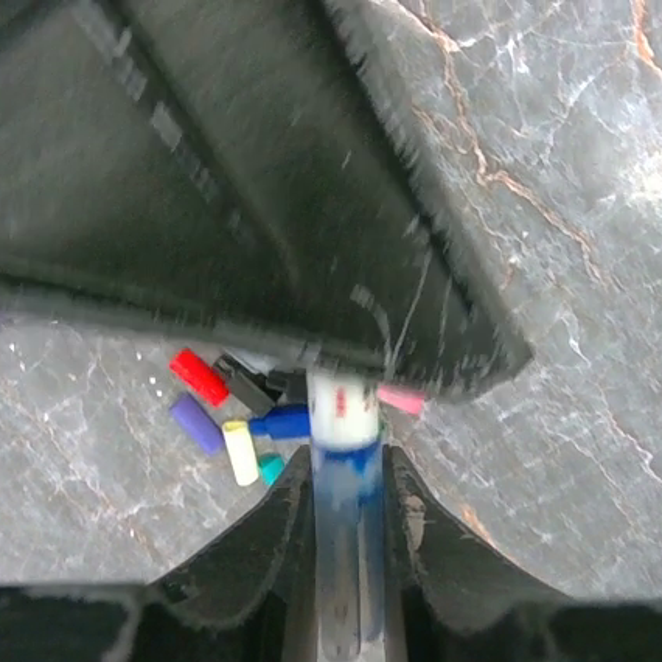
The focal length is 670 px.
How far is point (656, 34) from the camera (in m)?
0.222
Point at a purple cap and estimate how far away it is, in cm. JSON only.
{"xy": [191, 415], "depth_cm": 32.5}
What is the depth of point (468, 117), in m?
0.246
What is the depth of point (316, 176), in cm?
8.1
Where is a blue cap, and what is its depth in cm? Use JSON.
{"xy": [283, 423], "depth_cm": 31.1}
